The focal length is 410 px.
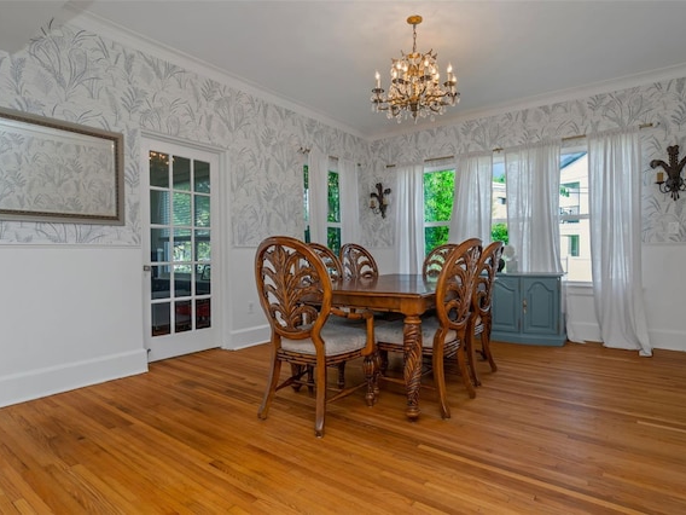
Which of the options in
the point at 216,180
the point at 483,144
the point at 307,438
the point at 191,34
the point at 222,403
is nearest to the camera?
the point at 307,438

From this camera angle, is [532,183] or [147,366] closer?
[147,366]

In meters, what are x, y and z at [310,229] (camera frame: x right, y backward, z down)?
(-0.38, -4.86, -0.34)

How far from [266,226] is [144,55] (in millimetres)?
1860

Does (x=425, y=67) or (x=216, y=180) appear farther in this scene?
(x=216, y=180)

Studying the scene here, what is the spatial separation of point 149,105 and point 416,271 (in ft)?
11.5

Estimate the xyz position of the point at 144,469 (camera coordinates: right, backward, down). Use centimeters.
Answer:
(-85, -177, 91)

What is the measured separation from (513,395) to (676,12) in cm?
296

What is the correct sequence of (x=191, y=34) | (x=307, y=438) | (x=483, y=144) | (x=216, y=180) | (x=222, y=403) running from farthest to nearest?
1. (x=483, y=144)
2. (x=216, y=180)
3. (x=191, y=34)
4. (x=222, y=403)
5. (x=307, y=438)

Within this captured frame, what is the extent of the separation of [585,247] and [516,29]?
2.43m

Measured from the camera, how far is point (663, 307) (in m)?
3.86

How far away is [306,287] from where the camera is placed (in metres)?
2.09

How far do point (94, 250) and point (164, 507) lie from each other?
217 cm

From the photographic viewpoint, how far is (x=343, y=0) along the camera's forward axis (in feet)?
9.02

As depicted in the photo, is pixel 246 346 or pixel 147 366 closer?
pixel 147 366

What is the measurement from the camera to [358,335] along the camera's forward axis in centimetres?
232

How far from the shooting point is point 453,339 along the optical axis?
2.42 m

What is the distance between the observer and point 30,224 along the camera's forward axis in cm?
276

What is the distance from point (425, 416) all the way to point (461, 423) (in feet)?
0.67

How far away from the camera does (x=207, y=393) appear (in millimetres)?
2743

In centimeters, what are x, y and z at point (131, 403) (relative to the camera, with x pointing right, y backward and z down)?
(-132, -257, 91)

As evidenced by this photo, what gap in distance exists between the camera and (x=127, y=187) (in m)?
3.26

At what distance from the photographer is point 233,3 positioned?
2810 mm
